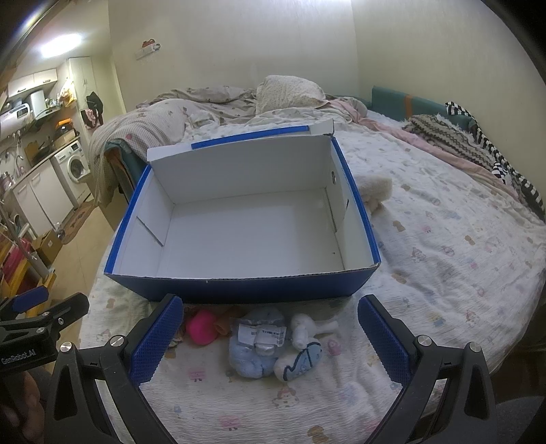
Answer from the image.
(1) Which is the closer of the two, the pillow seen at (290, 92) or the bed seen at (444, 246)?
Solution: the bed
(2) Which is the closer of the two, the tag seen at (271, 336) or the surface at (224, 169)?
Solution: the tag seen at (271, 336)
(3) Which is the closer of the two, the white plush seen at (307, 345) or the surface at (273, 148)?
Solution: the white plush seen at (307, 345)
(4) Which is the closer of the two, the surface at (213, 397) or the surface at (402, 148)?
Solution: the surface at (213, 397)
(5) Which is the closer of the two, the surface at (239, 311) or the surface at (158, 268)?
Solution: the surface at (239, 311)
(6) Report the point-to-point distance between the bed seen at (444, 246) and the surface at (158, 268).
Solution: approx. 20.9 inches
